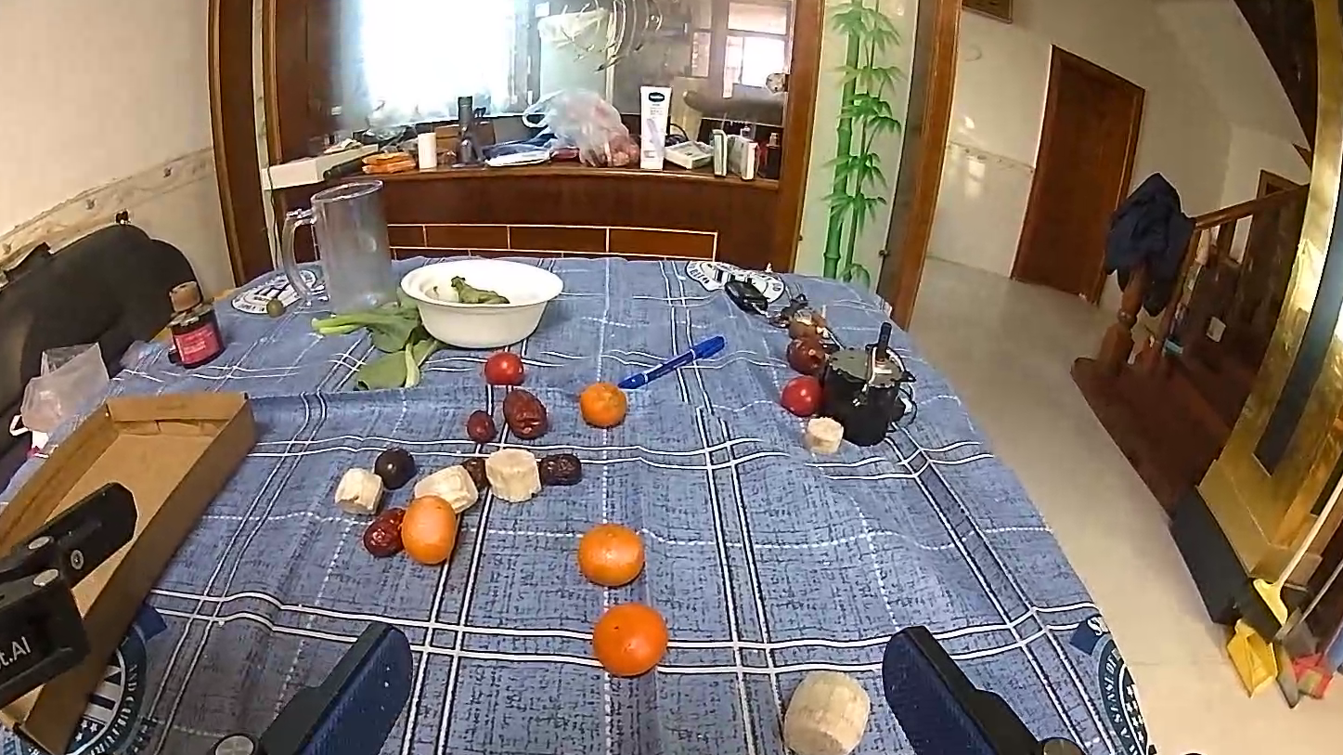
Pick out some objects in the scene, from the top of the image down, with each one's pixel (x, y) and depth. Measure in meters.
white lotion tube: [655, 100], 0.869 m
clear plastic pitcher: [350, 228], 0.488 m
white bowl: [529, 289], 0.536 m
green leafy vegetable: [397, 331], 0.495 m
dried red date: [806, 355], 0.480 m
red cherry tomato: [501, 369], 0.439 m
red cherry tomato: [801, 396], 0.420 m
dried red date: [525, 416], 0.380 m
dried red date: [481, 427], 0.378 m
dried red date: [565, 469], 0.346 m
peeled banana piece: [512, 475], 0.331 m
peeled banana piece: [454, 484], 0.310 m
peeled banana piece: [358, 490], 0.303 m
dried red date: [381, 538], 0.287 m

